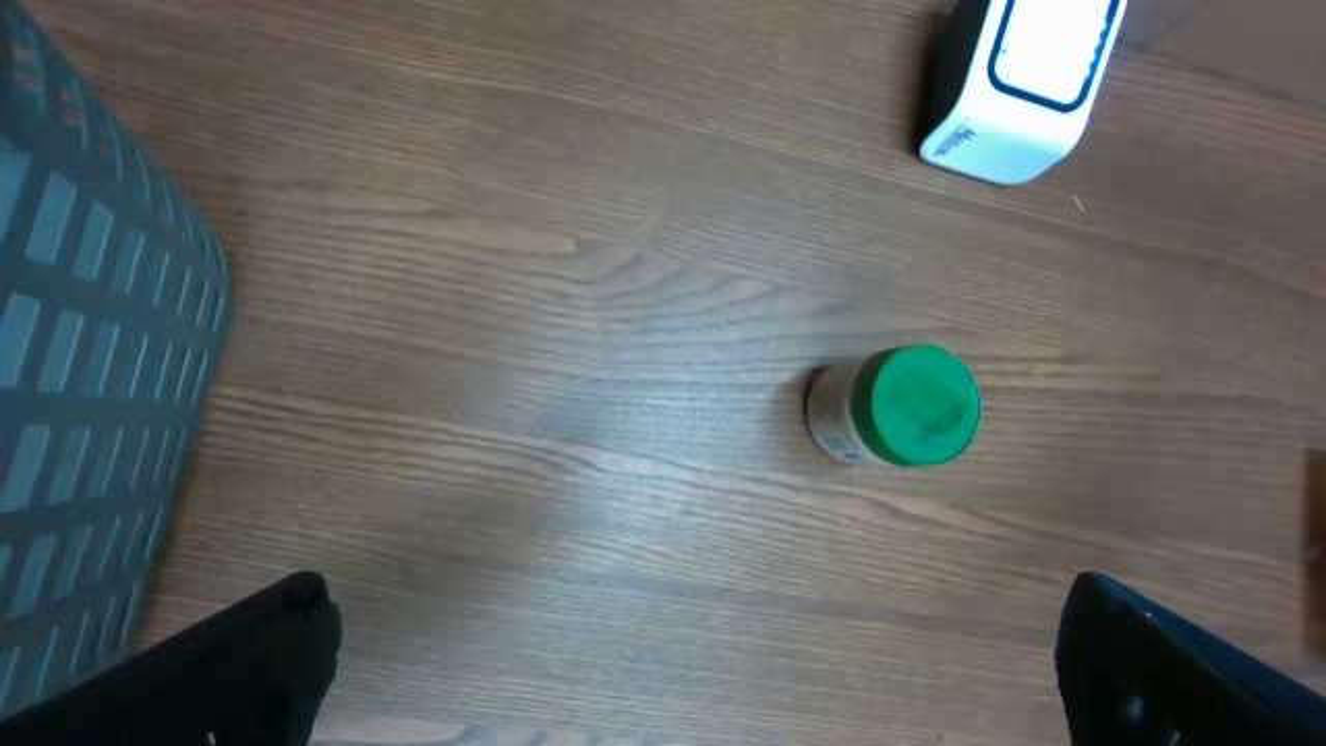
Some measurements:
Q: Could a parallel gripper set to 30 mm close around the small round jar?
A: no
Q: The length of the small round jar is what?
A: Best guess, 98 mm.
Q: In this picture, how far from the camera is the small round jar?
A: Roughly 353 mm.
